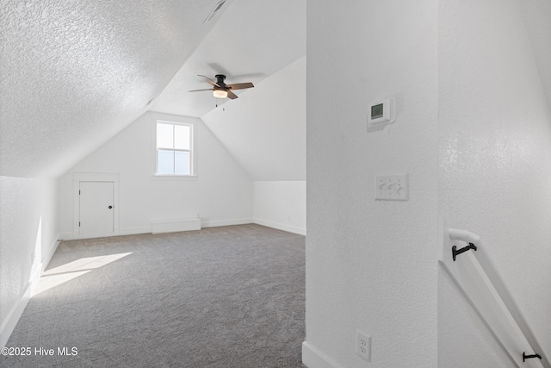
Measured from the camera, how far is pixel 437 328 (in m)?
1.03

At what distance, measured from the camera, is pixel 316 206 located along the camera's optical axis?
5.19 ft

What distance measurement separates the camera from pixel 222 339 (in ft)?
6.31

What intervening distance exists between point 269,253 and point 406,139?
350cm

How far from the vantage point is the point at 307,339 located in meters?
1.65

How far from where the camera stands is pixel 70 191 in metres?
5.38

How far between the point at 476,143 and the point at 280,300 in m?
2.06

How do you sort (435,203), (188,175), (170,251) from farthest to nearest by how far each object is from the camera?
(188,175) → (170,251) → (435,203)

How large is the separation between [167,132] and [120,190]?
1709mm

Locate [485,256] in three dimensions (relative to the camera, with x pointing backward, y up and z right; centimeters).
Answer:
(-111, -30, 86)

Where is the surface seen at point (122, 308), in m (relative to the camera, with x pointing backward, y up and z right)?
(-2.42, -1.10, -1.36)

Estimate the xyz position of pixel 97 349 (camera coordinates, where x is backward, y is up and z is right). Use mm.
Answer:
(-1805, -1097, -1180)

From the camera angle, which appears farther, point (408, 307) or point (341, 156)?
point (341, 156)

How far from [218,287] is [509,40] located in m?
3.02

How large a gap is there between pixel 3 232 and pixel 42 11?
1.78m

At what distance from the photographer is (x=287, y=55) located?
11.5 feet

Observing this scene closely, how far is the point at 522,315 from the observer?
1.27 m

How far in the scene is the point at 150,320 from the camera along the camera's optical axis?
7.23 feet

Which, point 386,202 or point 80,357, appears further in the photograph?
point 80,357

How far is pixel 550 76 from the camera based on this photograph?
1685 millimetres

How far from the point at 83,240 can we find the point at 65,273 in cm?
222

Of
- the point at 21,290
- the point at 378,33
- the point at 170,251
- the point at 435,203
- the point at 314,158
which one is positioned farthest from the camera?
the point at 170,251

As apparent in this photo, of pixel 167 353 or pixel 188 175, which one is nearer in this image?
pixel 167 353
